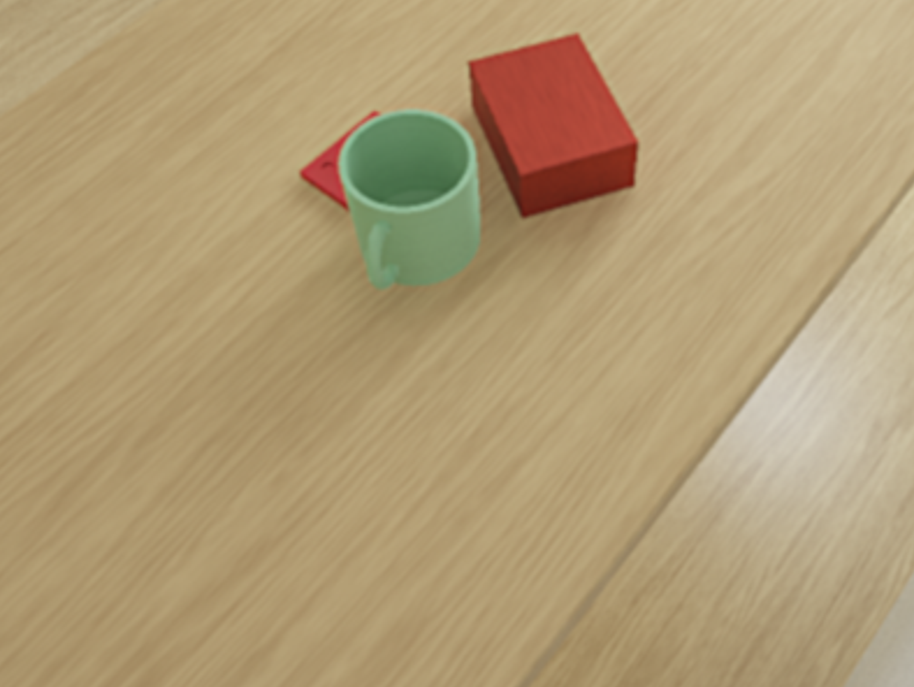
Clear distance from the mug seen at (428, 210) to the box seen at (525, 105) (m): 0.030
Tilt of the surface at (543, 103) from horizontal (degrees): 0
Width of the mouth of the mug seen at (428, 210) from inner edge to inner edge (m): 0.083
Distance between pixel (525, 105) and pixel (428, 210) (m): 0.141
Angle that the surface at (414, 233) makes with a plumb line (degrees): 1
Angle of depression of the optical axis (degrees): 58
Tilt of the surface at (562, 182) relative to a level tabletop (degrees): 90
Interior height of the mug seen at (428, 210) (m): 0.080
